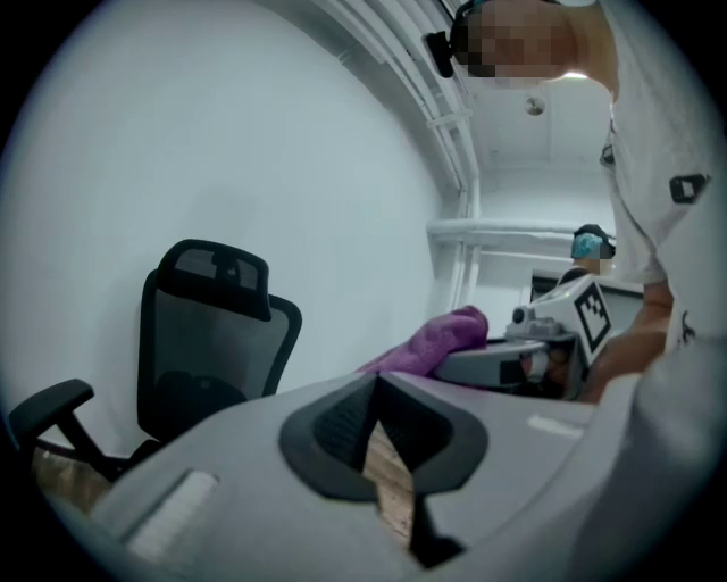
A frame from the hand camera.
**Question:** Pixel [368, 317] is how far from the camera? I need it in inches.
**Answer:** 58.2 in

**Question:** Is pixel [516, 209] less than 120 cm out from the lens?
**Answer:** no

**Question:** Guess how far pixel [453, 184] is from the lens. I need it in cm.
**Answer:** 257.2 cm

